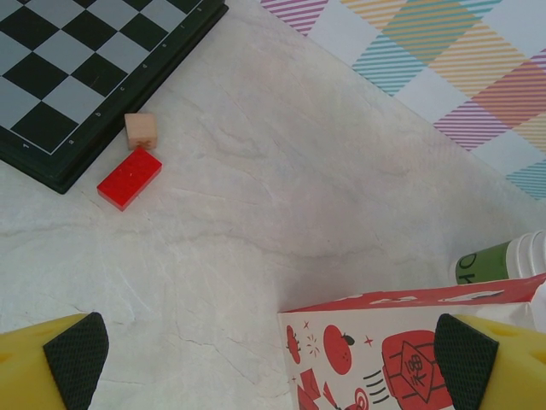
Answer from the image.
Say the depth of the small tan cube. No need to be exact. Answer: 14 inches
Estimate how far from the lens the flat red block is. No need to be exact. Answer: 14 inches
Depth to the black-and-white chessboard, please. No need to be exact. Answer: 13 inches
